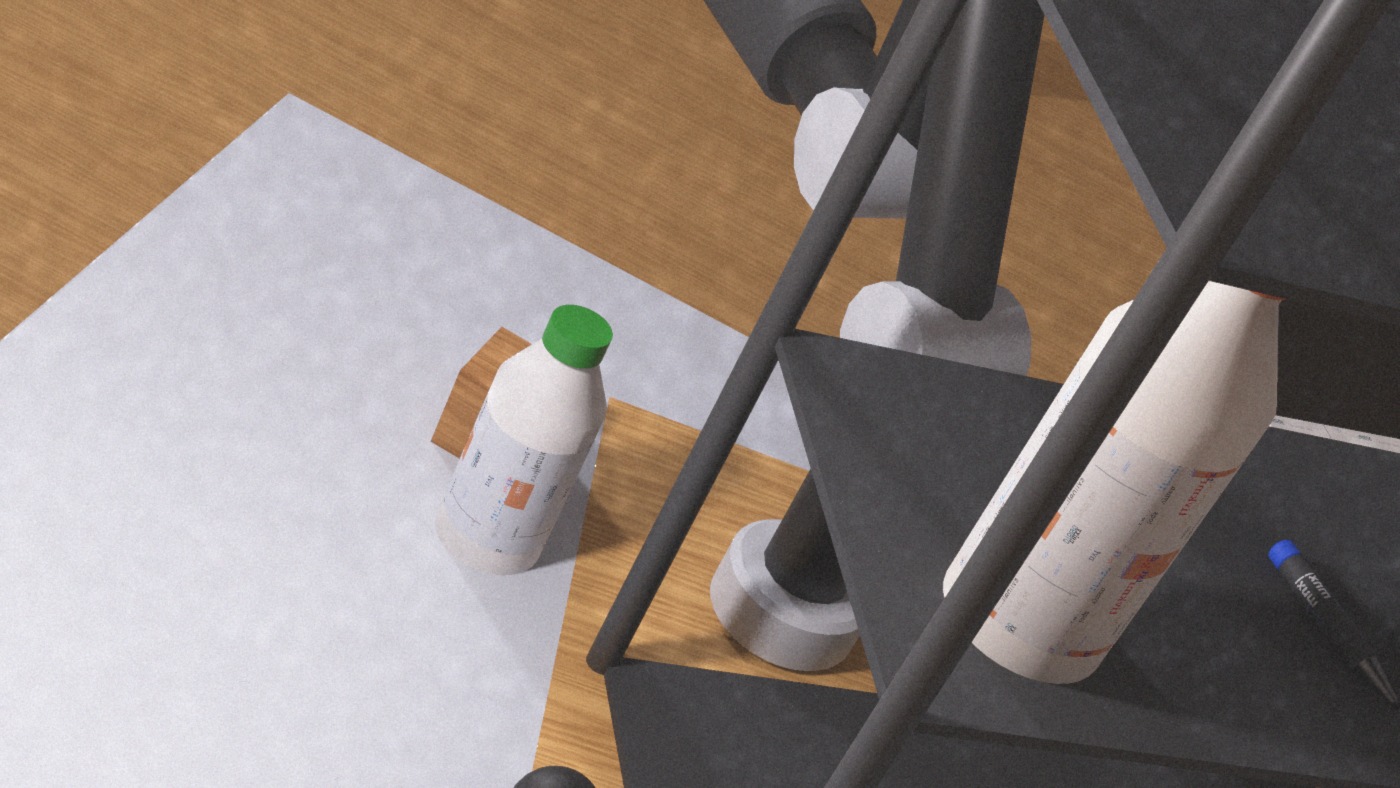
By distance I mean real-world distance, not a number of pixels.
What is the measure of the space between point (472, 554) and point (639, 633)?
9.0 centimetres

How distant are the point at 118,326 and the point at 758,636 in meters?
0.355

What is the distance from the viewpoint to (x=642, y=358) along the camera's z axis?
1261mm

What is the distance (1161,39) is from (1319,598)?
10.62 inches

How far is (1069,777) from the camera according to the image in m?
1.118

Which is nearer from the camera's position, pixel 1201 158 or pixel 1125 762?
pixel 1201 158

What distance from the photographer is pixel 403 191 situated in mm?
1296

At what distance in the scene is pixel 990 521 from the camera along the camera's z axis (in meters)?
0.819

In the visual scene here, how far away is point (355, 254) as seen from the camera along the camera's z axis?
1.233 metres

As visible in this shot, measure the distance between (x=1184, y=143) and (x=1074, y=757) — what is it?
1.616 feet

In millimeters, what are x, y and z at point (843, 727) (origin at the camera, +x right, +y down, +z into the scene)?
(70, 162, 1083)

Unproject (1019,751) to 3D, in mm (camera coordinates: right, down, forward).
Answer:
(161, 180, 1119)

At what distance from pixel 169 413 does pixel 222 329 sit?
7.6 centimetres

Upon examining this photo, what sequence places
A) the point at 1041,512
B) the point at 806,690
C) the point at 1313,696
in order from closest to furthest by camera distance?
the point at 1041,512 → the point at 1313,696 → the point at 806,690

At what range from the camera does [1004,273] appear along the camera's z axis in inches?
131.71

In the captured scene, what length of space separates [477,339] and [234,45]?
192.4 centimetres

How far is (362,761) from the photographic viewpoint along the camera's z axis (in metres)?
0.961

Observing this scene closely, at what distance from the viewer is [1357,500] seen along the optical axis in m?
1.010

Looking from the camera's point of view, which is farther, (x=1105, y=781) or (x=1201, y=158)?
(x=1105, y=781)

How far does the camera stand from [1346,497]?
3.308 feet

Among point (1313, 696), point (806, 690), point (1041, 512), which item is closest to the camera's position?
point (1041, 512)

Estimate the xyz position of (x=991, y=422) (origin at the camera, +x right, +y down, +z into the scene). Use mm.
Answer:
(124, 12, 944)

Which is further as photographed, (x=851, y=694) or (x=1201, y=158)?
(x=851, y=694)
